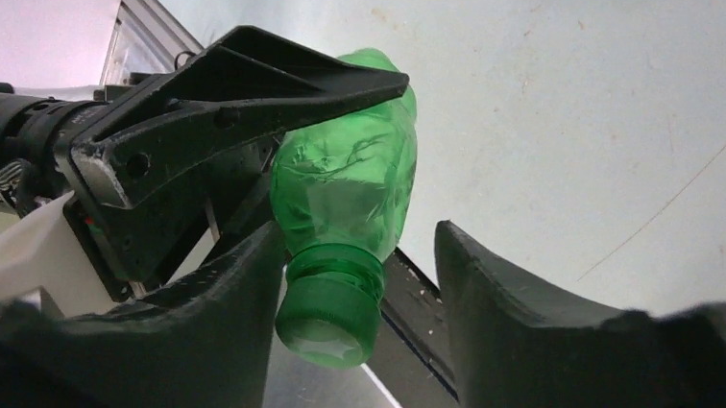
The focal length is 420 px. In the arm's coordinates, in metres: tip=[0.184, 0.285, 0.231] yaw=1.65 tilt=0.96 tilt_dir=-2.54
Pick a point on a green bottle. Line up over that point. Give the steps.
Green bottle: at (344, 165)
Where the gripper would land: (358, 227)
Offset right in the picture ≈ -0.004 m
Offset up in the picture ≈ 0.022 m
Picture right, in the arm's axes = (cos(yaw), sin(yaw)) = (cos(1.65), sin(1.65)) = (-0.079, 0.997)
Picture up, in the arm's axes = (-sin(yaw), cos(yaw)) = (-0.997, -0.079)
Move = offset right · picture right + offset up · picture up = -0.004 · (-0.079, 0.997) + 0.022 · (-0.997, -0.079) = (-0.022, -0.006) m
Target = tip + move = (0.184, 0.285) + (-0.022, -0.006) = (0.162, 0.279) m
Length of the move = √((-0.022)² + (-0.006)²) = 0.023 m
Lined up before the move (within 0.02 m)? 0.023 ≥ 0.02, so no
